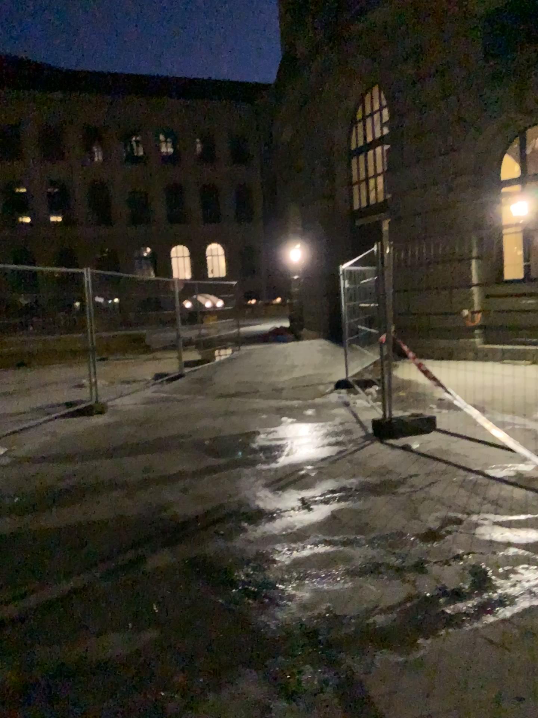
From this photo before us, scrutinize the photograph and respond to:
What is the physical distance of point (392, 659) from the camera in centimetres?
233

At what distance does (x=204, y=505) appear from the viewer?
418 centimetres

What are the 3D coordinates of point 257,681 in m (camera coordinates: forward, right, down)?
(2.24, -0.04, 1.24)

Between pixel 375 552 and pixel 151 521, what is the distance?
1.48m

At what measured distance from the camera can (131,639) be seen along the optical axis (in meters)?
2.53

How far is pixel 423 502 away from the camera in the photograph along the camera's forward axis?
400cm

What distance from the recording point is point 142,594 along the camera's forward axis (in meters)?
2.93

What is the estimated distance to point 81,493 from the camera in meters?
4.47

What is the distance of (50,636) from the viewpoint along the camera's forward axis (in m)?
2.57

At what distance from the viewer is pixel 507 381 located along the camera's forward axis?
4.79 metres

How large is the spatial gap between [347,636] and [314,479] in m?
2.11

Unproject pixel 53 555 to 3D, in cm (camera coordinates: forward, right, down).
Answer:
(343, -123, 117)

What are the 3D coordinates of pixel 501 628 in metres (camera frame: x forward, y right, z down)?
(2.51, 0.98, 1.16)

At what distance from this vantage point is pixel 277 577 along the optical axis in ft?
10.0

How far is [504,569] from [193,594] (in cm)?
157
